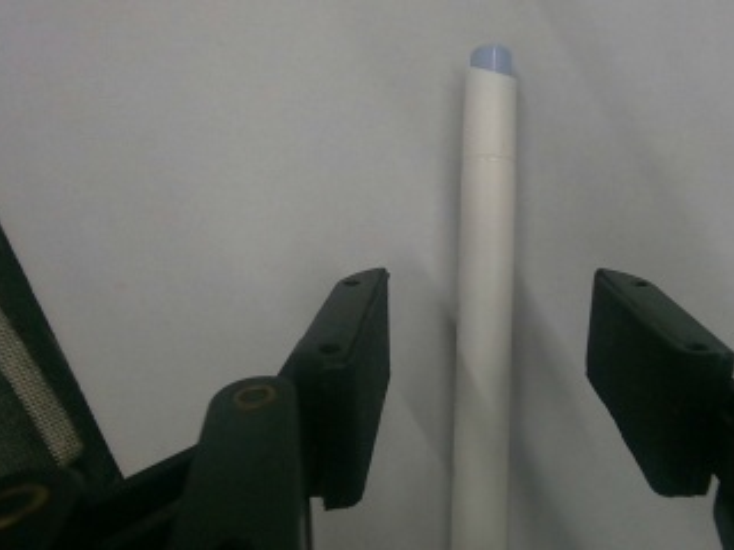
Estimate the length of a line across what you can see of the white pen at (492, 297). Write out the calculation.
True size ≈ 1.2 cm
Opposite edges: (460, 297), (513, 298)
Size in the image = √((513 - 460)² + (298 - 297)²) = 53 px
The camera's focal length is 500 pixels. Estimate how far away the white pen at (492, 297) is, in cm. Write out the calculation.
Distance = focal length · true size / size in the image = 500 · 1.2 / 53 = 11.3 cm
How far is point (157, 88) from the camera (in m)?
0.128
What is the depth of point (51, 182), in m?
0.124
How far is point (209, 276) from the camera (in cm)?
12.3
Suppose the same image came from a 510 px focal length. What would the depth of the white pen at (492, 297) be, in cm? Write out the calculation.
Distance = focal length · true size / size in the image = 510 · 1.2 / 53 = 11.5 cm
